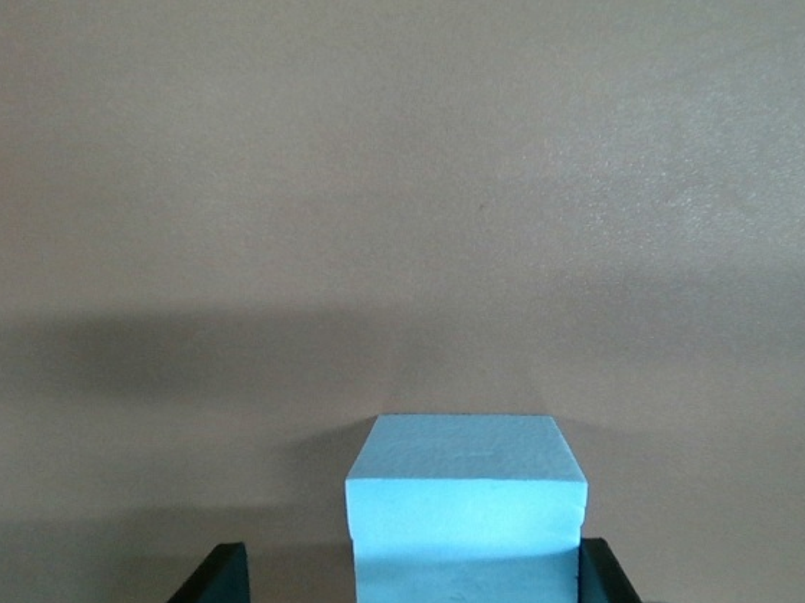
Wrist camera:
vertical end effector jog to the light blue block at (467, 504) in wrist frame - up: 2.3 cm
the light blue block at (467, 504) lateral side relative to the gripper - right
